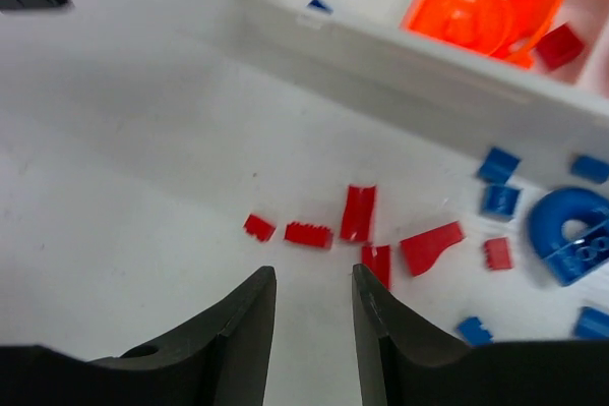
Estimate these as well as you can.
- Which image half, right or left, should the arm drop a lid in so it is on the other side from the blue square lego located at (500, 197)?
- left
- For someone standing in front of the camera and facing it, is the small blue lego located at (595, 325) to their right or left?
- left
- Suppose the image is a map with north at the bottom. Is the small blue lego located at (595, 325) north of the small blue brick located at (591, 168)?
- yes
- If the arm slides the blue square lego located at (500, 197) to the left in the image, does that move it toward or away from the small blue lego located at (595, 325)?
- away from
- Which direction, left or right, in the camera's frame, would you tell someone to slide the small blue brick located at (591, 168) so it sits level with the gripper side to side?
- left
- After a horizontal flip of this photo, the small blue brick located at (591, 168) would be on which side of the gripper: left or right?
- left
